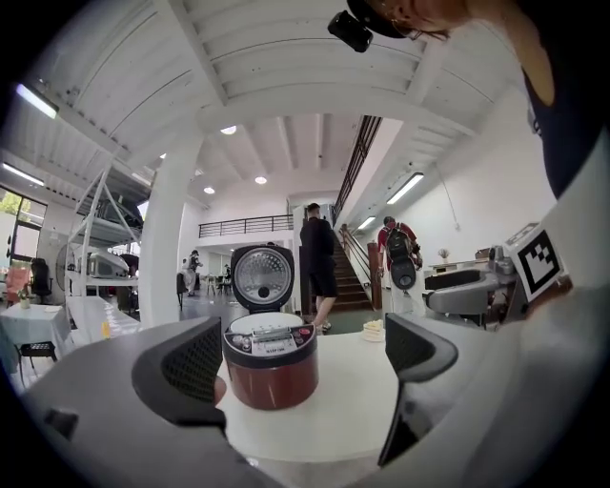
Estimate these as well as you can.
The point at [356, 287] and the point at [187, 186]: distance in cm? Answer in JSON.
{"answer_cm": 334.5}
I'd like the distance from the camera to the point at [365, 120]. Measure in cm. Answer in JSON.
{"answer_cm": 215.8}
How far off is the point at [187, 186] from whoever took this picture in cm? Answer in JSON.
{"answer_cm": 107.0}
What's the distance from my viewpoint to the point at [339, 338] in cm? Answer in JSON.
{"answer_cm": 63.8}
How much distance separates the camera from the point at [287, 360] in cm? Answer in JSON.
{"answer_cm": 22.2}
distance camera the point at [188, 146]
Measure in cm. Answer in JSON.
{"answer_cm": 102.2}
